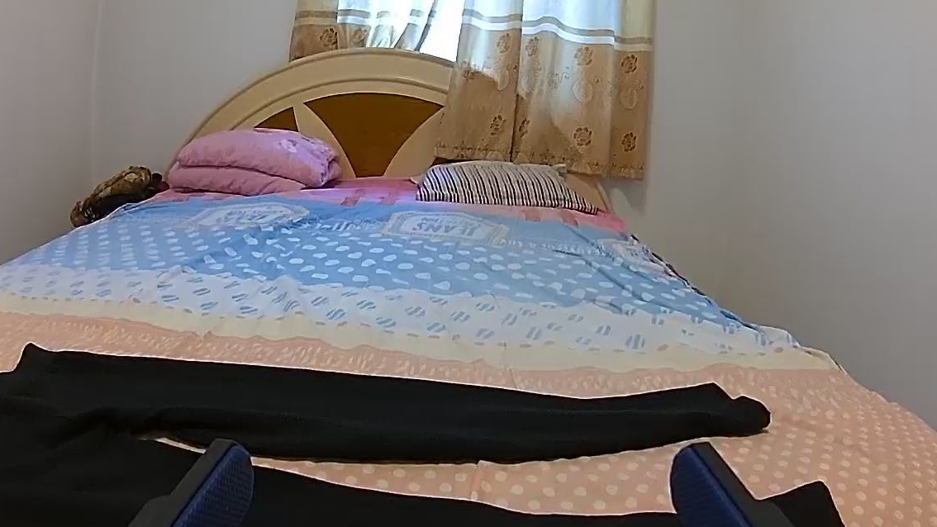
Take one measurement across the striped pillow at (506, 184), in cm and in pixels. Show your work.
Actual size ≈ 52.5 cm
Opposite edges: (421, 178), (572, 189)
Apparent size = √((572 − 421)² + (189 − 178)²) = 151 px
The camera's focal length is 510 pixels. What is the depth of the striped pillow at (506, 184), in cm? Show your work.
Depth = focal length × actual size / apparent size = 510 × 52.5 / 151 = 177.3 cm
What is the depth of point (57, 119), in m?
1.645
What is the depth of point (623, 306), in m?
0.799
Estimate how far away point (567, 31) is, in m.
1.786
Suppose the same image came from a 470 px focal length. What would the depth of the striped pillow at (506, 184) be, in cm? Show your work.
Depth = focal length × actual size / apparent size = 470 × 52.5 / 151 = 163.4 cm
